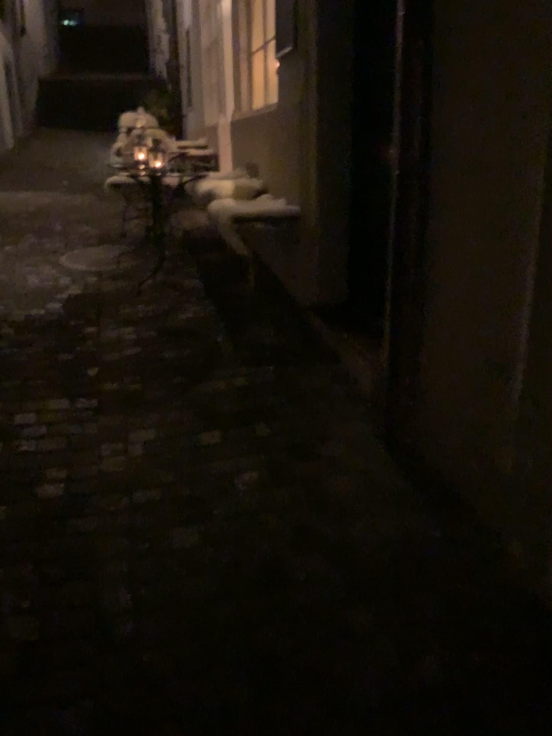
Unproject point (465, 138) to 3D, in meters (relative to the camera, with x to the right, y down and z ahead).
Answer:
(0.53, -0.62, 1.74)

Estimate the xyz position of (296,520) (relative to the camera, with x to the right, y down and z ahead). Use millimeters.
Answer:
(67, 508, 1963)

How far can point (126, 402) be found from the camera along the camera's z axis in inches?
107

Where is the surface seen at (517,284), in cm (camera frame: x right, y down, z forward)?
(61, -19, 156)

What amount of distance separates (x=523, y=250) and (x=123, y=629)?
139 cm

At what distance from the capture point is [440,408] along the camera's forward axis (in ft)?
6.77

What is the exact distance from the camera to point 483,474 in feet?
6.06

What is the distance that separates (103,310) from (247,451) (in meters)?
1.87

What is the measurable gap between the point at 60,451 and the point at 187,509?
626mm

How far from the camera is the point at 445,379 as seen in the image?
78.5 inches

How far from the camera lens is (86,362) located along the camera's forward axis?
3.09m

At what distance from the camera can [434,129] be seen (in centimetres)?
191

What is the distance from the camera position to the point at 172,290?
4.10m

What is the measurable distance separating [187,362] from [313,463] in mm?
1072

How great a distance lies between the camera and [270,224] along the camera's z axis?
3926mm

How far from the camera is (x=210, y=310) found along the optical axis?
371 centimetres

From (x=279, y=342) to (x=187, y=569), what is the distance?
1616 millimetres
